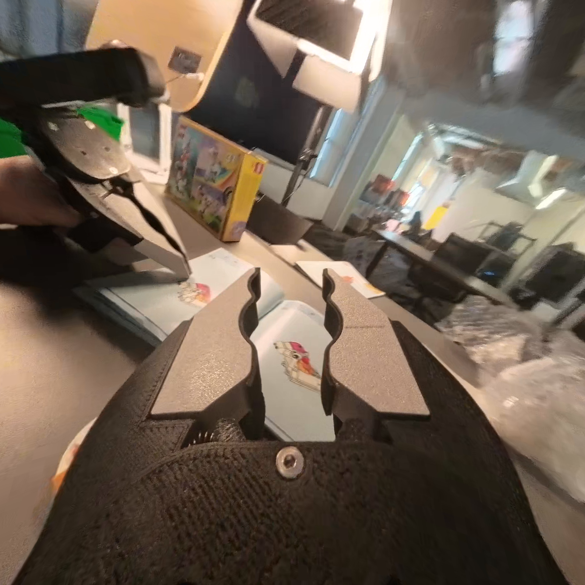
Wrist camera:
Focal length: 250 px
Q1. Given the point at (391, 423) and the point at (292, 549), return the one farther from the camera.
A1. The point at (391, 423), by depth.

Q2. What distance is the point at (431, 99) from the camera at? No need to be exact.
A2. Estimated at 405 centimetres.

Q3. In terms of distance from the camera, does the point at (185, 259) exceed the point at (19, 341)? Yes or no?
A3. Yes

Q4. How far from the camera would you say the point at (403, 302) is? No need to be exact.
A4. Approximately 282 centimetres.

Q5. Find the depth of the point at (108, 188). No need to be exact.
A5. It's about 21 centimetres away.

